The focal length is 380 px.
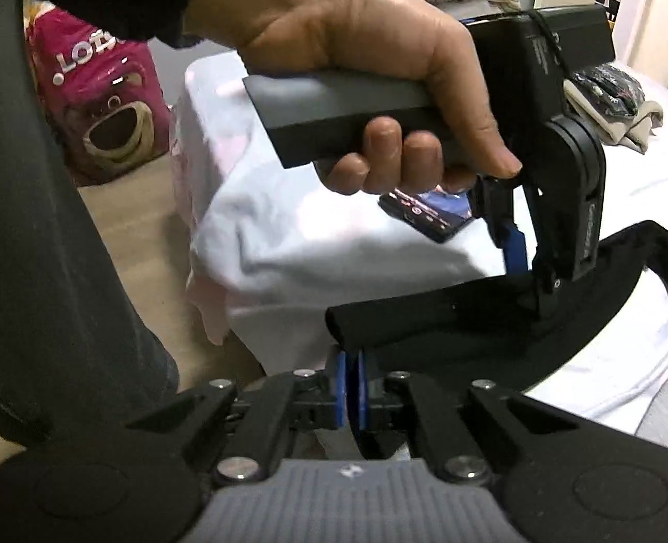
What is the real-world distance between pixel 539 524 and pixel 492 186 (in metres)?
0.226

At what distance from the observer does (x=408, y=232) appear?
0.314 meters

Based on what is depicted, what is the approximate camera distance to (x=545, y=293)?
22.5 centimetres

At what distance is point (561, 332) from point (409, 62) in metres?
0.215

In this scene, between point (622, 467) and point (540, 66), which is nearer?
point (622, 467)

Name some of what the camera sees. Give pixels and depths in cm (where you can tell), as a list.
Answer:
- pink bag (101, 96): 90.1 cm
- dark trouser leg (24, 225)

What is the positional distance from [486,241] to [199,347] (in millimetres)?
623

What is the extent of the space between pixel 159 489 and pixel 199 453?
0.054 ft

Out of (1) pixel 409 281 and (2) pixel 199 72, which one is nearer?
(1) pixel 409 281

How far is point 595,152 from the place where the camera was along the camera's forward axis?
0.141m

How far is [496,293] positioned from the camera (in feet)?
0.840

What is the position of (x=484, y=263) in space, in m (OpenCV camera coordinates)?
(0.120, -0.006, 0.294)

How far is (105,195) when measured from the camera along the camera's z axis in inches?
41.62

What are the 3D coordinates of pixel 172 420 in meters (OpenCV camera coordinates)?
(-0.035, 0.032, 0.073)

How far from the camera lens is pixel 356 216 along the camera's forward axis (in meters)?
0.327

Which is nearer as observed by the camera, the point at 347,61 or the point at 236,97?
the point at 347,61

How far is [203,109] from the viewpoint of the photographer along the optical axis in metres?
0.479

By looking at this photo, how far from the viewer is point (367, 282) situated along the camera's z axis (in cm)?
27.9
